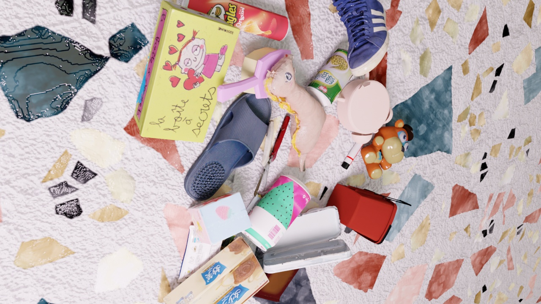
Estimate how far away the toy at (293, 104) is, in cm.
81.2
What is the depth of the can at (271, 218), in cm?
87.7
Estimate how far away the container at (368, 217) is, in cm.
101.7
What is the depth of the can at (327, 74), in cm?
87.7
